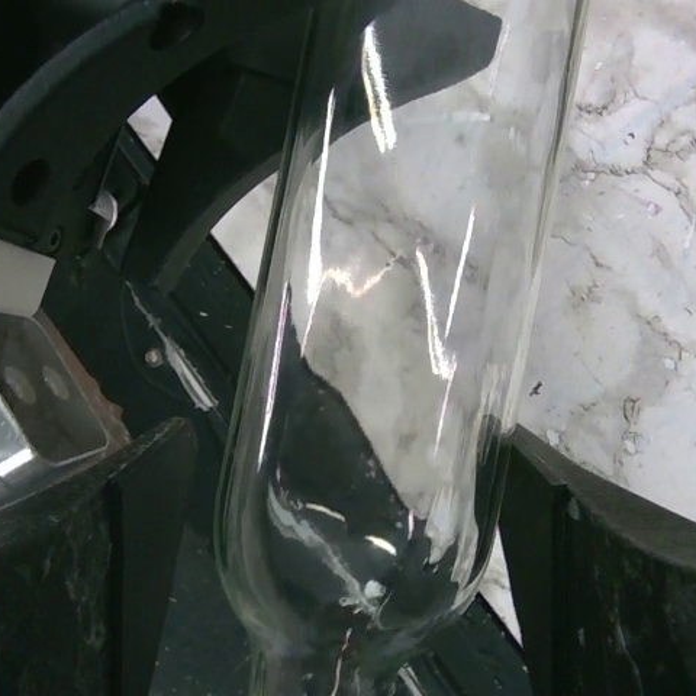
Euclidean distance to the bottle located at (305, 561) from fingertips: 45 millimetres
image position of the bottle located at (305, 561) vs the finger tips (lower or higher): lower
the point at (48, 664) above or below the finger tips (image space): below
